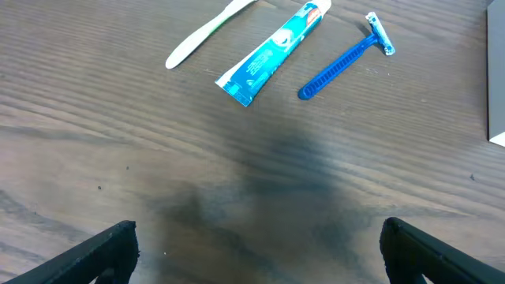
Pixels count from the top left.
Dragging the razor at pixel (x=339, y=67) to the left in the image: toward the centre or away from the centre? Toward the centre.
In a 1x2 grid whose cells are indexed by increasing x, which cell contains the razor at pixel (x=339, y=67), column 1 or column 0? Column 1.
